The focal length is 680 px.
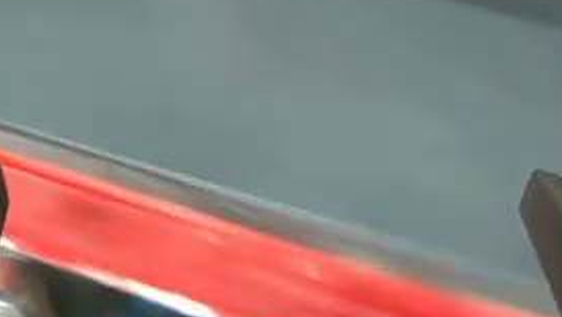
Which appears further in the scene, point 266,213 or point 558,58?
point 558,58

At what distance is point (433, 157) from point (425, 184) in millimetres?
15

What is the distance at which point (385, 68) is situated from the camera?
316 mm

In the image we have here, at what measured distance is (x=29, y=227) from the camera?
0.284 metres

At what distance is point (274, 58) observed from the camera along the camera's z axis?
0.312 meters

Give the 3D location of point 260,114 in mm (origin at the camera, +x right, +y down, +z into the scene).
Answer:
(-10, -19, 289)

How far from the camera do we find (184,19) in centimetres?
32.1

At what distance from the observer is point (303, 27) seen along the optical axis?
327 millimetres

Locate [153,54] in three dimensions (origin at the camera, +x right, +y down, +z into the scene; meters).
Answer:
(-0.059, -0.047, 0.303)

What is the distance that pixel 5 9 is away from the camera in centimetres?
31.1

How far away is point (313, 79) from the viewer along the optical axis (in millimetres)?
306

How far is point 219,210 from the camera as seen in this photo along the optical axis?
0.855 feet

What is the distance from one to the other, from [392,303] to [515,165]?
83mm

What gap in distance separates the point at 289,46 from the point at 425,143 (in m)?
0.078

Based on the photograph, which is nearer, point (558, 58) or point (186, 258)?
point (186, 258)

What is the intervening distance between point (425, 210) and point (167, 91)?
0.119 metres

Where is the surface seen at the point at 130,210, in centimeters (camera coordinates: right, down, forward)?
(-6.2, 2.2, 26.8)

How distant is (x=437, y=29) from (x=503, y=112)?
0.056m

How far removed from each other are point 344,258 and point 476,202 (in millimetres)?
61

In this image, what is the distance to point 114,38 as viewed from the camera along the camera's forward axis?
0.306 meters
